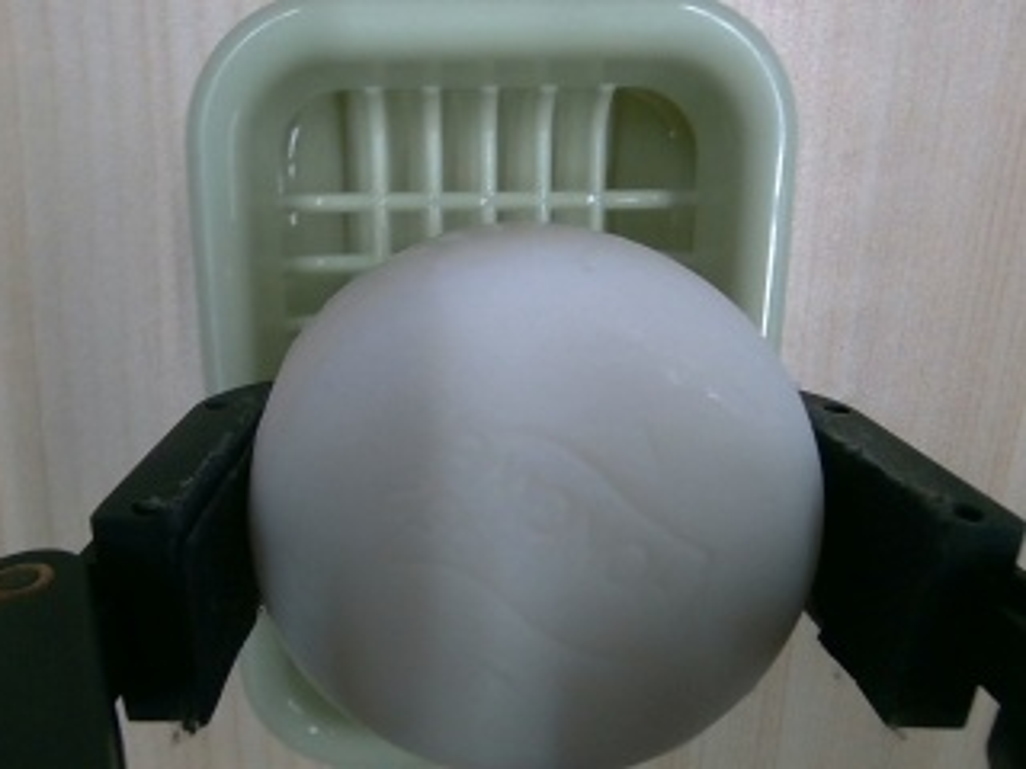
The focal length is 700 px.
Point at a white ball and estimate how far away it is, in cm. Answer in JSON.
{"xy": [537, 488], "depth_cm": 6.8}
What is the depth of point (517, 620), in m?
0.071
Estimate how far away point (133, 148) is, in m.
0.125
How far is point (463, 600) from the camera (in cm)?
7.1
